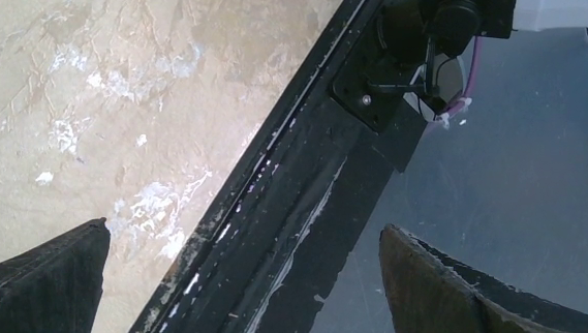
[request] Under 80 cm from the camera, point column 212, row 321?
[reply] yes
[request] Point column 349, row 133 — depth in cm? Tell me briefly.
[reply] Approximately 41.3 cm.
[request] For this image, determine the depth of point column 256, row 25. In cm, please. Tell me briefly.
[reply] About 37.7 cm from the camera.
